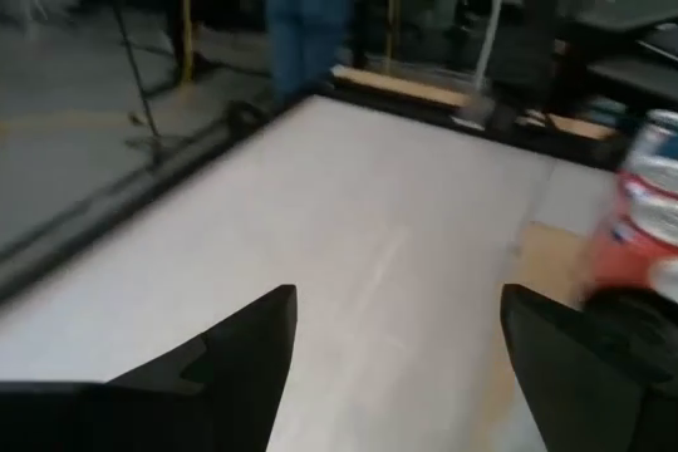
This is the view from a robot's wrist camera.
The along-axis distance from the fingertips to the silver can seen at (671,221) works out to 15.9 cm.
The left/right gap between the gripper fingers and the silver can seen at (671,221) measures 19.9 cm right.
